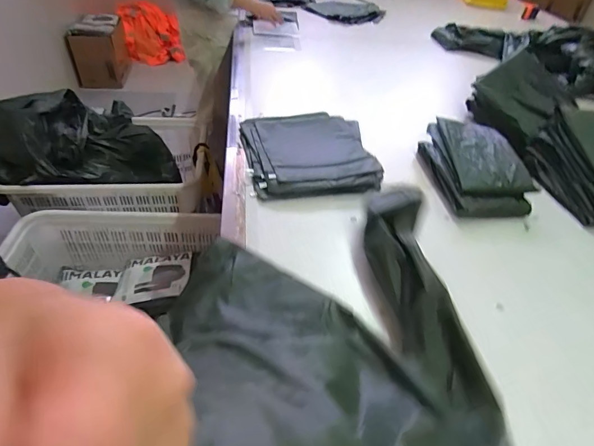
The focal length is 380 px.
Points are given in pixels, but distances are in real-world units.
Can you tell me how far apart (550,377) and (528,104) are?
0.852 m

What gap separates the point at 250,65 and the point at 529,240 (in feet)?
4.433

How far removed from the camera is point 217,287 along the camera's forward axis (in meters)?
0.657

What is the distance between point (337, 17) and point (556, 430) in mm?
2009

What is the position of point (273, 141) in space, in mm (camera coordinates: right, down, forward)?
(-64, -224, 1051)

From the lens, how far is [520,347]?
2.032 ft

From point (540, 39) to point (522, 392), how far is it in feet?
5.886

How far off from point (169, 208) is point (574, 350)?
139.9 cm

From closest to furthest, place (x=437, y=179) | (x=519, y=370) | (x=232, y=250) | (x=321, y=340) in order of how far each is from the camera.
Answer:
(x=321, y=340) < (x=519, y=370) < (x=232, y=250) < (x=437, y=179)

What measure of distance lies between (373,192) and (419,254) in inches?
10.78

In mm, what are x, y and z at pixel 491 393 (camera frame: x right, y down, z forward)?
(253, 221, 494)

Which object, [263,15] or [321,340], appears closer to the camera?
[321,340]

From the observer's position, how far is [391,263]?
0.656 metres

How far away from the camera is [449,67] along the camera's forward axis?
1.770m

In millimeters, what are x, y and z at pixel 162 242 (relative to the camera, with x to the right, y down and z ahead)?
(-509, 73, 1437)

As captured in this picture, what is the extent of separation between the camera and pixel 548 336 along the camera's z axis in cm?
64.5

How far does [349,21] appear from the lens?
6.571 ft

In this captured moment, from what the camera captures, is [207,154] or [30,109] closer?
[30,109]

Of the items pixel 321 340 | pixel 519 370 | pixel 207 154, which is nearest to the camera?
pixel 321 340

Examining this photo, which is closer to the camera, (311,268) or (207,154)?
(311,268)

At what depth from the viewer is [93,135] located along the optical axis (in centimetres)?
169.0

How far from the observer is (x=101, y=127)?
1754mm

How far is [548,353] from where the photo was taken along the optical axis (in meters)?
0.617
